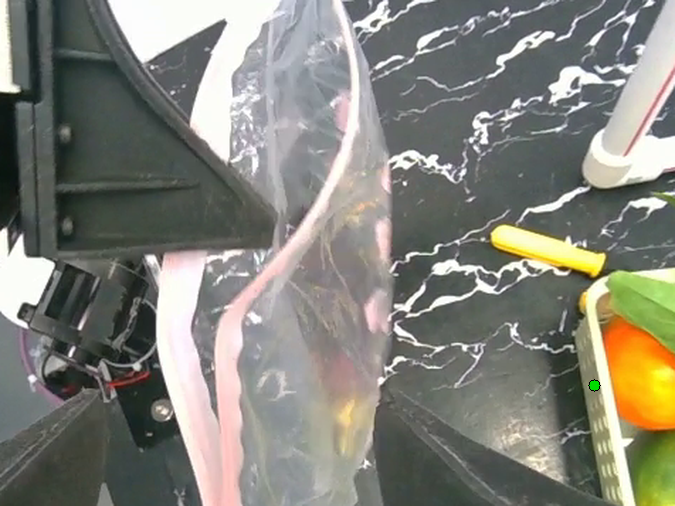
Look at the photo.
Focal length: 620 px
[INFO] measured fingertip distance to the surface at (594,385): 0.337 metres
